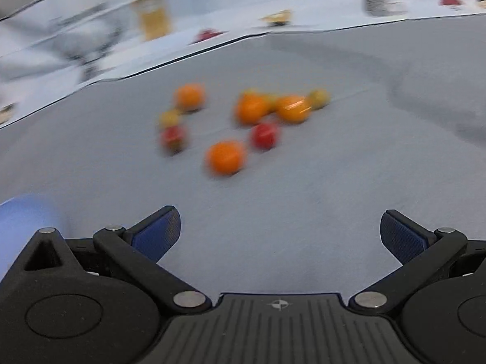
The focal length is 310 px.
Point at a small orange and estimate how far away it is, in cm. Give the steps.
Location: (225, 157)
Edges: (206, 157), (245, 157)
Apparent span = 245 - 206 = 39 px
Actual span: about 4.0 cm
Distance = focal length * actual span / apparent span = 310 * 4.0 / 39 = 31.8 cm
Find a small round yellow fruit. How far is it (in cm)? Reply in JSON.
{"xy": [319, 98], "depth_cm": 37.4}
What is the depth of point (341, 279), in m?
0.219
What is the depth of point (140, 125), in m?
0.383
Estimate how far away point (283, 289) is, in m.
0.218
